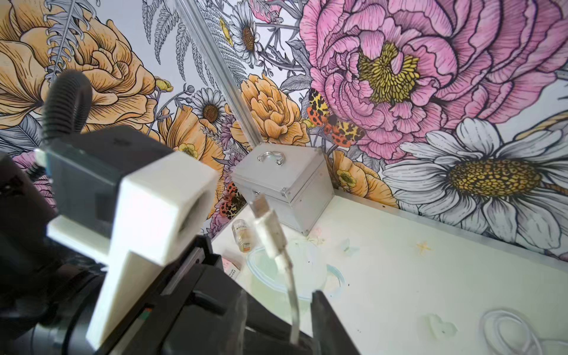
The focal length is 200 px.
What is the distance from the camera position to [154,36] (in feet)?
1.67

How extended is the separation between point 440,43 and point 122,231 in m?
0.38

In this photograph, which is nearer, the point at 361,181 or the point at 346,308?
the point at 346,308

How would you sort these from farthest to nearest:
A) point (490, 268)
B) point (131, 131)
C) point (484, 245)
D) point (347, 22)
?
1. point (484, 245)
2. point (490, 268)
3. point (347, 22)
4. point (131, 131)

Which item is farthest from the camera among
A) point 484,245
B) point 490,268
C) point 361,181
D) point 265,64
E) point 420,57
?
point 361,181

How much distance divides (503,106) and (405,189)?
0.732ft

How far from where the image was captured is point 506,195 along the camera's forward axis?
323 mm

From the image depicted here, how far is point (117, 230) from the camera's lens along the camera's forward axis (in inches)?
2.57

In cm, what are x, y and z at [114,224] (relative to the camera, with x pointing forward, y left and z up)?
(6.5, 5.4, -1.2)

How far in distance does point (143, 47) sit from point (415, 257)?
776mm

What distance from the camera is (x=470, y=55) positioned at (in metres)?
0.25

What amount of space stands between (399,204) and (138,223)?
22.18 inches

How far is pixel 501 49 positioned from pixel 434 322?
37.0 cm

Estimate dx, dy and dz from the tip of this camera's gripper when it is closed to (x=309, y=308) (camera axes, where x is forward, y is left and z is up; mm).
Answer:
(320, -64, -188)

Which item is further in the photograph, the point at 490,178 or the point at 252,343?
the point at 490,178

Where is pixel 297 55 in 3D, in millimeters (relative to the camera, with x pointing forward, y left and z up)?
(416, -40, 253)

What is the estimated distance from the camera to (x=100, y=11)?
44.0 centimetres

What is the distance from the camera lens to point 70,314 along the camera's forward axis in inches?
4.37

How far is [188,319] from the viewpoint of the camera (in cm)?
10.0

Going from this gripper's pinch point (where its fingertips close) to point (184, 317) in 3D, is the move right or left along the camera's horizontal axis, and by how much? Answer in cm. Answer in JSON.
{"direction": "left", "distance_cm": 4.8}

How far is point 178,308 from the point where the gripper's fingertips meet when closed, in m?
0.06

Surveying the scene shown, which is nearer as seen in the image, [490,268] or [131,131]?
[131,131]

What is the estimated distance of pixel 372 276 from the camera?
0.41 metres

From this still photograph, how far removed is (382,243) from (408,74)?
317mm

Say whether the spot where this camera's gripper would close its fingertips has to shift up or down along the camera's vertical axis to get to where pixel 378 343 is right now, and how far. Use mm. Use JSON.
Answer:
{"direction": "down", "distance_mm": 199}

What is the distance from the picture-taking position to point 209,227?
2.375 ft

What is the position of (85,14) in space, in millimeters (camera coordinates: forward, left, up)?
(427, 416, 342)
